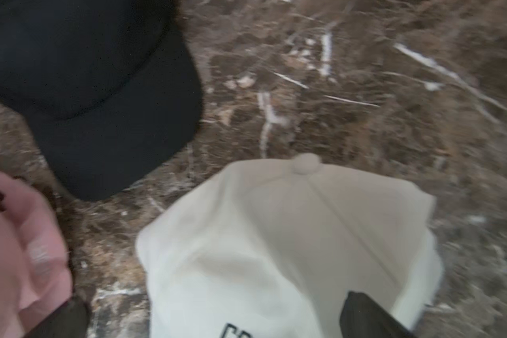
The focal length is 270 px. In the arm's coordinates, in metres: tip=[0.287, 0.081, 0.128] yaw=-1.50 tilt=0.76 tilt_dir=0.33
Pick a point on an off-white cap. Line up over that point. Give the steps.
Off-white cap: at (256, 278)
Where the gripper would land: (248, 276)
Error right in the picture ≈ 0.005 m
Error up in the picture ≈ 0.000 m
Picture right, in the arm's axes = (cos(yaw), sin(yaw)) = (cos(-1.50), sin(-1.50)) = (0.071, -0.997)
Picture up, in the arm's axes = (-sin(yaw), cos(yaw)) = (0.997, 0.071)
Move = error right × picture right + error up × picture up = 0.005 × (0.071, -0.997) + 0.000 × (0.997, 0.071) = (0.000, -0.005) m
Target = tip + move = (0.287, 0.081) + (0.000, -0.005) = (0.287, 0.076) m
Distance to move = √(0.000² + (-0.005)²) = 0.005 m
Lined up before moving (within 0.02 m)? 0.005 < 0.02, so yes
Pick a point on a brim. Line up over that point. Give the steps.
Brim: at (104, 147)
Where the gripper would land: (248, 276)
Error right in the picture ≈ -0.130 m
Error up in the picture ≈ 0.093 m
Picture right, in the arm's axes = (cos(yaw), sin(yaw)) = (cos(-1.50), sin(-1.50)) = (0.071, -0.997)
Picture up, in the arm's axes = (-sin(yaw), cos(yaw)) = (0.997, 0.071)
Move = error right × picture right + error up × picture up = -0.130 × (0.071, -0.997) + 0.093 × (0.997, 0.071) = (0.083, 0.136) m
Target = tip + move = (0.287, 0.081) + (0.083, 0.136) = (0.370, 0.217) m
Distance to move = √(0.083² + 0.136²) = 0.159 m
Lined up before moving (within 0.02 m)? 0.159 ≥ 0.02, so no
